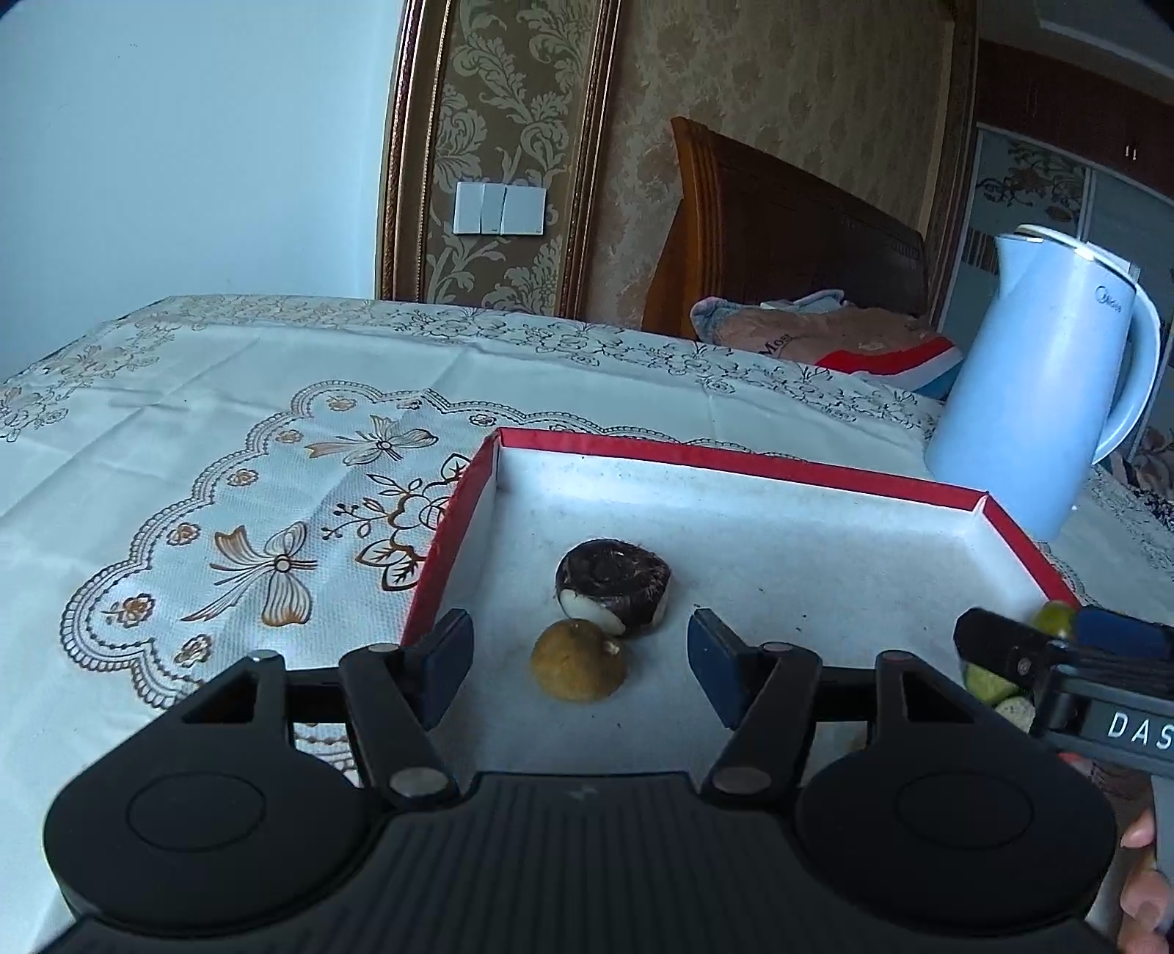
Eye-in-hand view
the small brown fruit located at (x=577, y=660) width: 30 mm
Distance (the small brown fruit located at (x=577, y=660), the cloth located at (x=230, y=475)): 220 mm
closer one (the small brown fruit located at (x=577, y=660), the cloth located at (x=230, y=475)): The small brown fruit
